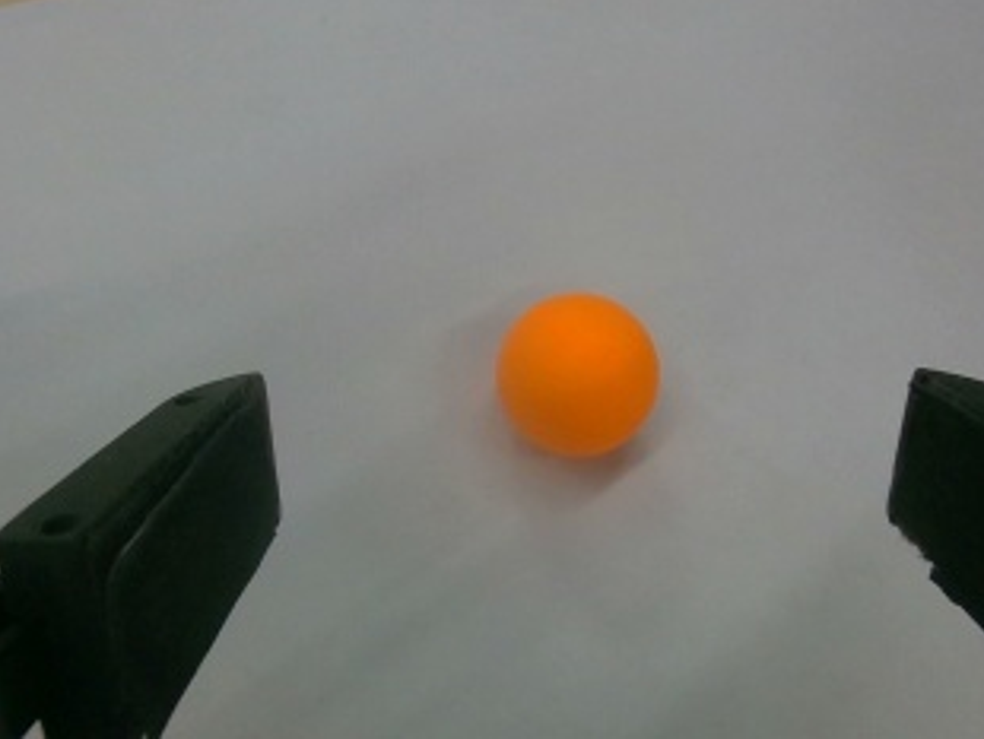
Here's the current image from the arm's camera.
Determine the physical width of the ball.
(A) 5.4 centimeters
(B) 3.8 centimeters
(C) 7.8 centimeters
(B)
